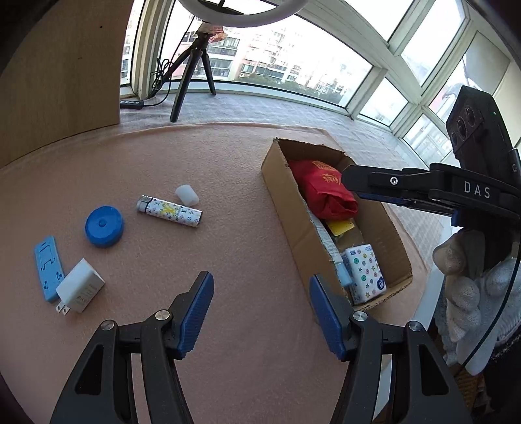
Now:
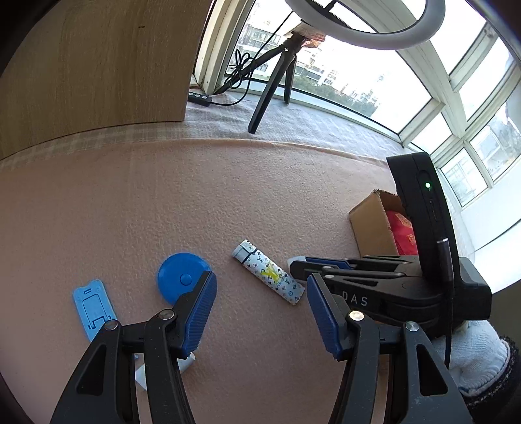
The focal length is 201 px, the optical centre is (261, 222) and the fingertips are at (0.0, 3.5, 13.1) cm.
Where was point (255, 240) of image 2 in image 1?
[160, 194]
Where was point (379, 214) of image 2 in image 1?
[278, 157]
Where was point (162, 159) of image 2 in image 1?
[99, 152]
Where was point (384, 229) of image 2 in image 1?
[283, 168]
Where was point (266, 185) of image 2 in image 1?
[176, 156]
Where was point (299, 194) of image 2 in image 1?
[207, 159]
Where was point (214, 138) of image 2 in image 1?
[139, 130]
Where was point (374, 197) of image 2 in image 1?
[274, 145]
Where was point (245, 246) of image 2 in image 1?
[144, 198]
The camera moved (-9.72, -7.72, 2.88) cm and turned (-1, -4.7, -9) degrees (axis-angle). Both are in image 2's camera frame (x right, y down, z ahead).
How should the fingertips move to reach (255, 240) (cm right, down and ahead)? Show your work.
Match in image 1: (160, 194)
Lens distortion: too large to triangulate
Estimated depth ~ 21.6 cm
Right of the camera = (x - centre x) * depth / focal length = (255 - 261) * 21.6 / 201 = -0.6 cm
Down from the camera = (y - centre y) * depth / focal length = (240 - 222) * 21.6 / 201 = 1.9 cm
Offset = (right, down, depth) - fingertips = (-0.6, 1.9, 21.6) - (0.0, 3.5, 13.1) = (-0.6, -1.6, 8.5) cm
Between the fingers? no
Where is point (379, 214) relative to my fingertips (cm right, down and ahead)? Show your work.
Match in image 1: (278, 157)
Lens distortion: too large to triangulate
Estimated depth ~ 23.3 cm
Right of the camera ~ 15.5 cm
Down from the camera ~ -1.0 cm
Offset = (right, down, depth) - fingertips = (15.5, -1.0, 23.3) - (0.0, 3.5, 13.1) = (15.5, -4.5, 10.2) cm
Between the fingers? no
